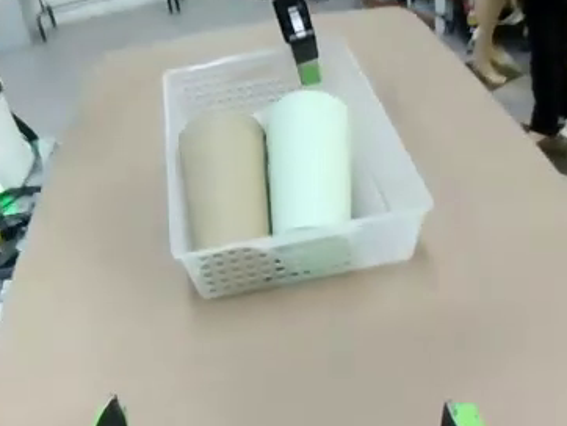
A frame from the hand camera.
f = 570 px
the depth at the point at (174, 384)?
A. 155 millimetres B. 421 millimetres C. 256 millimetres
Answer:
B
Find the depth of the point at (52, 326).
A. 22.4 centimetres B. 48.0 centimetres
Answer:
B
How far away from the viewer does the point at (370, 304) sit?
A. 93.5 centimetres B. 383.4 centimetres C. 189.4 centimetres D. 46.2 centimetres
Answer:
D
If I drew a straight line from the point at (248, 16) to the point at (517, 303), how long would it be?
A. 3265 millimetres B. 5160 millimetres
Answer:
A
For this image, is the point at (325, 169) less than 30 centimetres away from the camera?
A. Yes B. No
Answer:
B
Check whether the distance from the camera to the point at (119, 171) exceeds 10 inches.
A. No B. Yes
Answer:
B
